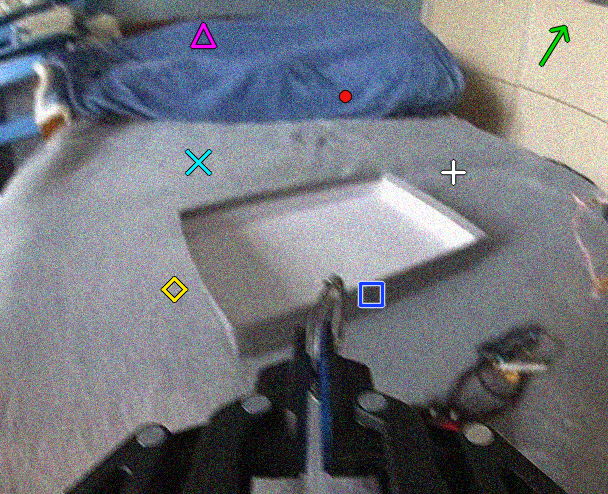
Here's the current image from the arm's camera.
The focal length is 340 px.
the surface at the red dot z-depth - 97.0cm
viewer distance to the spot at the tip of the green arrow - 90.6cm
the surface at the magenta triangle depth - 99.3cm
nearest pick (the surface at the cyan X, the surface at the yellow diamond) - the surface at the yellow diamond
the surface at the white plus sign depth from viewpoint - 62.0cm
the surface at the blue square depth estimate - 27.8cm
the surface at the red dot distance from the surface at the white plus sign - 50.1cm
